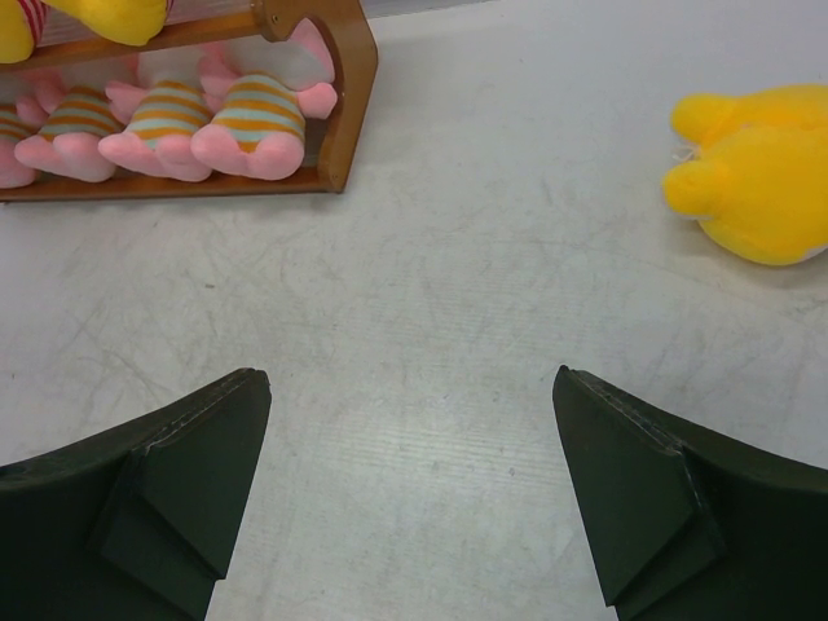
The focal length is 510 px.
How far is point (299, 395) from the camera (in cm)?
41.3
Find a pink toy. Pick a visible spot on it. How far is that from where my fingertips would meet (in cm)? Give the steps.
Where the fingertips would meet: at (401, 373), depth: about 14.9 cm
Pink toy: at (268, 84), depth: about 44.8 cm
Forward = object depth - fingertip depth = 44.8 - 14.9 = 29.9 cm
Right of the fingertips: about -12.3 cm
Down from the fingertips: about -21.7 cm
Total distance = sqrt(forward^2 + right^2 + down^2) = sqrt(29.9^2 + (-12.3)^2 + (-21.7)^2) = 38.9 cm
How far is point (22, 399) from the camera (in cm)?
49.9
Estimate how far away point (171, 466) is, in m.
0.09
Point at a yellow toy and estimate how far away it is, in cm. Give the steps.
Position in the image: (754, 184)
Opposite edges: (745, 97), (745, 258)
Apparent size = 258 - 97 = 161 px
True size: about 10.4 cm
Distance = focal length * true size / apparent size = 510 * 10.4 / 161 = 32.9 cm
